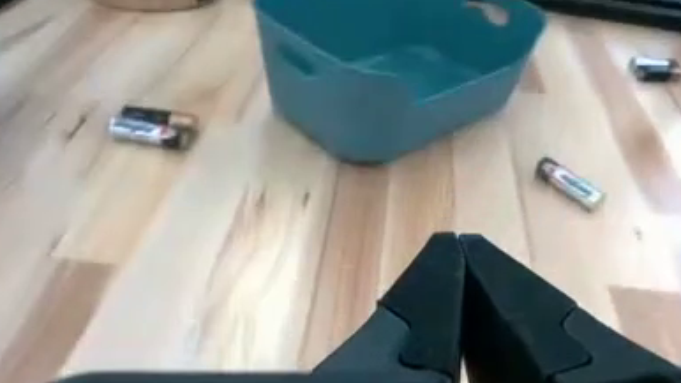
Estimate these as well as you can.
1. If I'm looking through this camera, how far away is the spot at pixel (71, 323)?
Around 0.276 meters
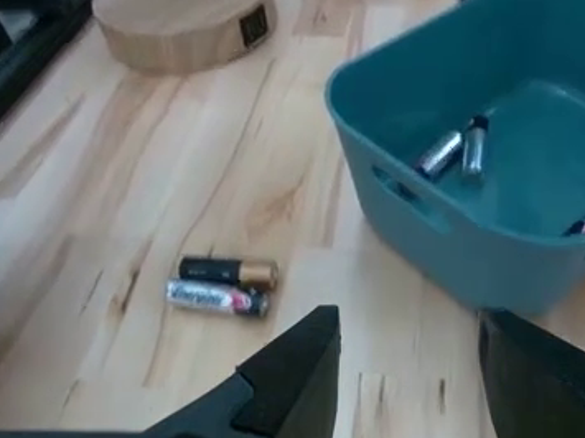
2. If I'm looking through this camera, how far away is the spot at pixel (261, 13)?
Around 0.422 meters
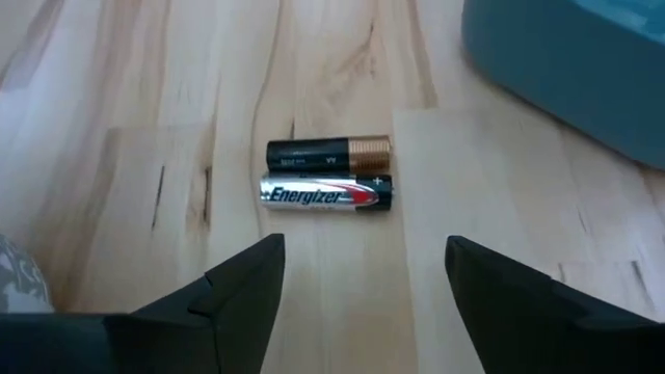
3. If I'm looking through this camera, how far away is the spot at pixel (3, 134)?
Around 0.155 meters
